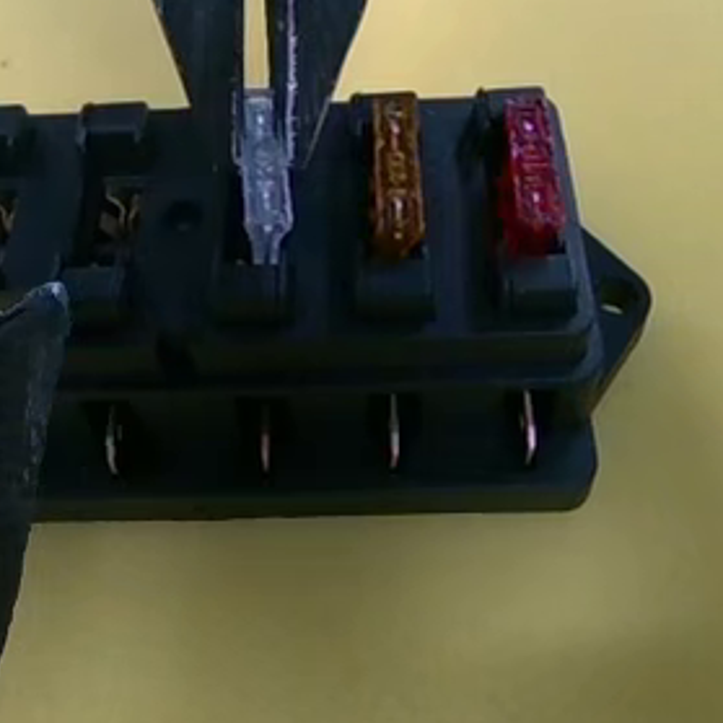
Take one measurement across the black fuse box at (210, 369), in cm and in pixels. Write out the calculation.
Real size ~ 4.1 cm
Edges: (205, 156), (214, 516)
Size in pixels = sqrt((214 - 205)**2 + (516 - 156)**2) = 360 px
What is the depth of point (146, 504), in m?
0.118
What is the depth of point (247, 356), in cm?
10.6
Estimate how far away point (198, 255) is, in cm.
11.1
